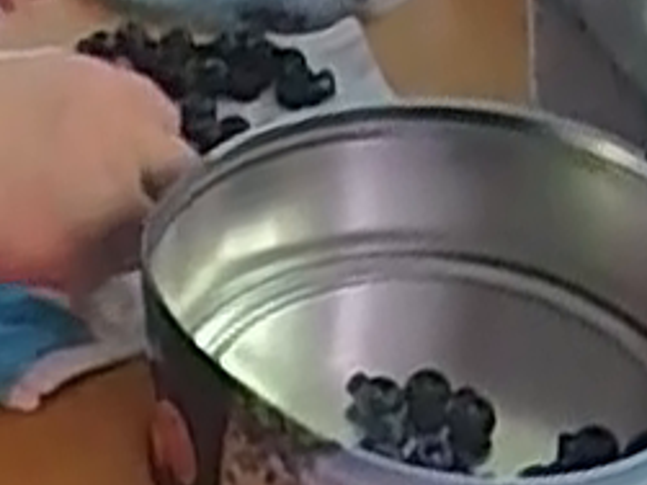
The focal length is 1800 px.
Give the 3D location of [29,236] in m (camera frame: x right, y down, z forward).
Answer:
(-0.103, -0.002, 0.629)

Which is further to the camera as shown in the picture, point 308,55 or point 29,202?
point 308,55

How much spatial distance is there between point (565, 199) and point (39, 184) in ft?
0.601

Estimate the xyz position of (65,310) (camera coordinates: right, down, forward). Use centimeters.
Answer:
(-9.2, 2.4, 64.0)

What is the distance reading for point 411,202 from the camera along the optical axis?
0.657m

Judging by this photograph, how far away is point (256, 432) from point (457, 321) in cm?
17.0

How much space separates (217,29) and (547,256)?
0.863 feet

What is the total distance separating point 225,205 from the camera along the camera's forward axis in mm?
643

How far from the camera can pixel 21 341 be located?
648mm

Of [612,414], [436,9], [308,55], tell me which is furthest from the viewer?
[436,9]

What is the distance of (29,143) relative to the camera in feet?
2.017

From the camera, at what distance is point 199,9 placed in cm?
85.2

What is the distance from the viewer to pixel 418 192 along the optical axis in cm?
65.2

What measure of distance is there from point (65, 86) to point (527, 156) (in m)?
0.162

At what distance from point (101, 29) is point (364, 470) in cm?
39.6

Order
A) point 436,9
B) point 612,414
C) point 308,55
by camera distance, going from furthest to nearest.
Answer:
1. point 436,9
2. point 308,55
3. point 612,414

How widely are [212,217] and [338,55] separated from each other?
0.211m

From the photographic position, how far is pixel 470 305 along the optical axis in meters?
0.673

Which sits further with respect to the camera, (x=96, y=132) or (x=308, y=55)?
(x=308, y=55)

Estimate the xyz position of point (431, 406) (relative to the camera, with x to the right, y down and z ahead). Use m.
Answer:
(0.036, 0.055, 0.605)

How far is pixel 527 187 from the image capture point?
2.081ft

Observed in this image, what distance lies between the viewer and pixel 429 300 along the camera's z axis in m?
0.677
